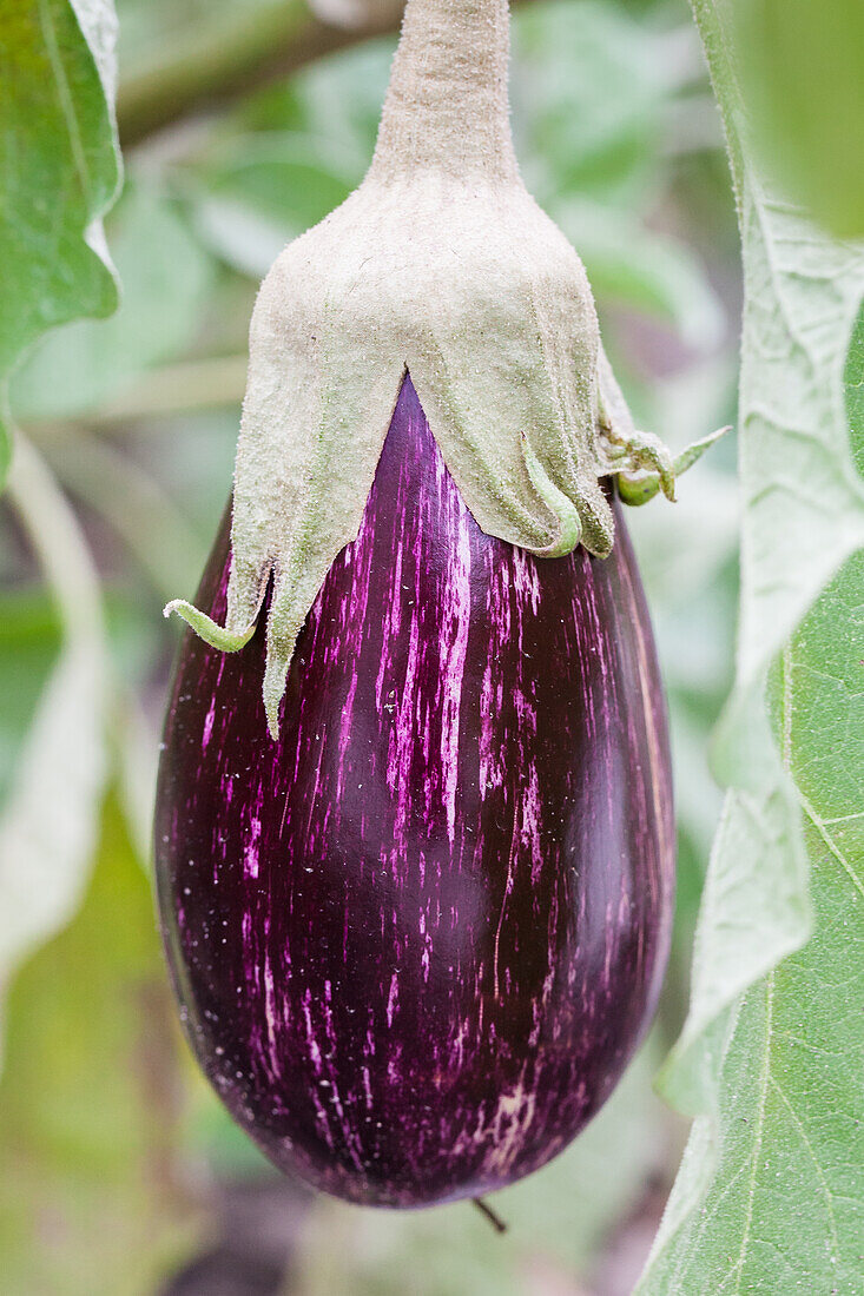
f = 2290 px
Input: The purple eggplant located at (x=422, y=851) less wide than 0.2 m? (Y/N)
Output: Y
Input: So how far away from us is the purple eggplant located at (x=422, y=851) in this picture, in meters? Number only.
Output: 0.372
